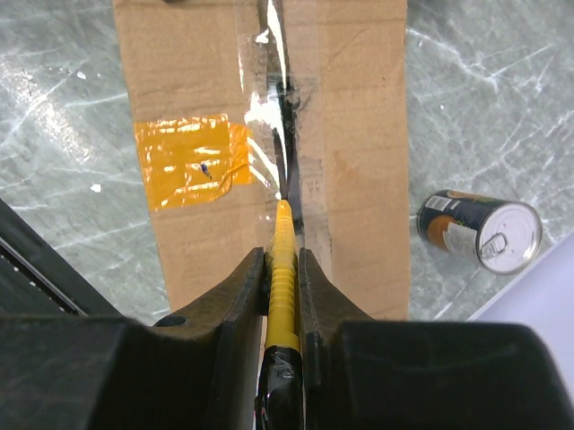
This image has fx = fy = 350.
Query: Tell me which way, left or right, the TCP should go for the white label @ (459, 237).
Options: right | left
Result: right
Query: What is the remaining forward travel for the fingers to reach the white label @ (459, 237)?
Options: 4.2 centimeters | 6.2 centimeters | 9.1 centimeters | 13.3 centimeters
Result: 13.3 centimeters
